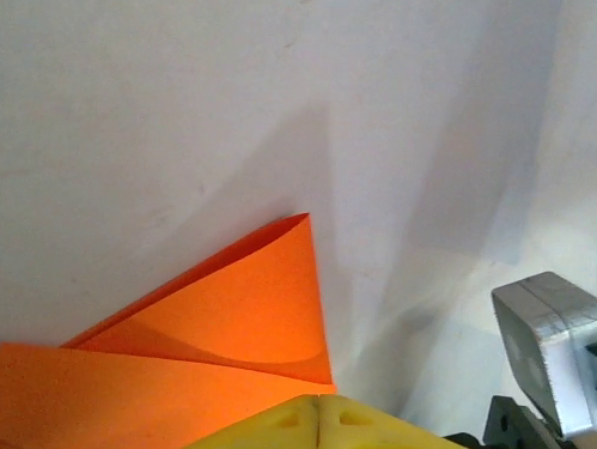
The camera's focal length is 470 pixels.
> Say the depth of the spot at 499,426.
7.6 inches
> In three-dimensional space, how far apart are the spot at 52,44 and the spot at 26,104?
0.4 inches
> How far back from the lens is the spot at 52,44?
3.1 inches
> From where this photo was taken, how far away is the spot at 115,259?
3.6 inches
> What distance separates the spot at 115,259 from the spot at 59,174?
0.8 inches
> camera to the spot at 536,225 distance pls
12.1 inches
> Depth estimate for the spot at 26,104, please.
3.0 inches
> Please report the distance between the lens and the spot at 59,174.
3.2 inches
